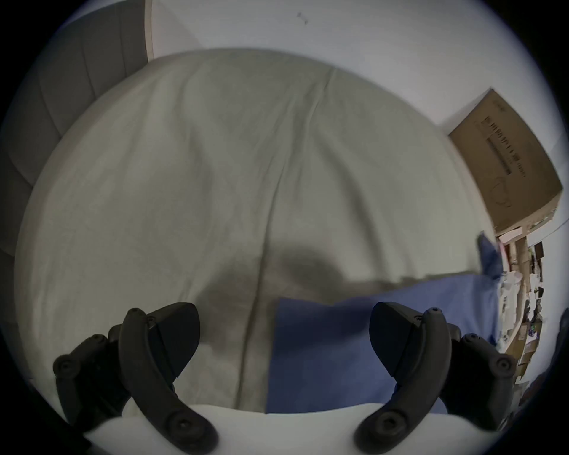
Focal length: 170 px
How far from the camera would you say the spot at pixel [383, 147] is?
20cm

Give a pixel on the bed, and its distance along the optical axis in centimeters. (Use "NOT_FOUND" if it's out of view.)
[215, 172], 12cm

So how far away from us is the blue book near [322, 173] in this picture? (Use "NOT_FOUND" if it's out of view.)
NOT_FOUND

